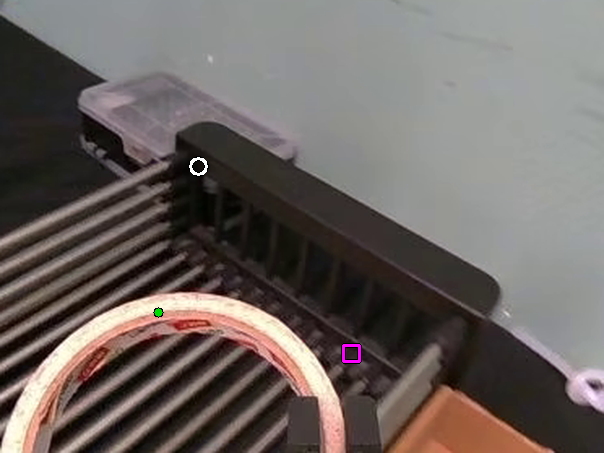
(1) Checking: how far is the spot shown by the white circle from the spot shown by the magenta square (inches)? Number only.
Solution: 5.8
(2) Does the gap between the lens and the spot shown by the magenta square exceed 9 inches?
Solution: Yes
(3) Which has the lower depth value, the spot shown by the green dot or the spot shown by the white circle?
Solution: spot shown by the green dot
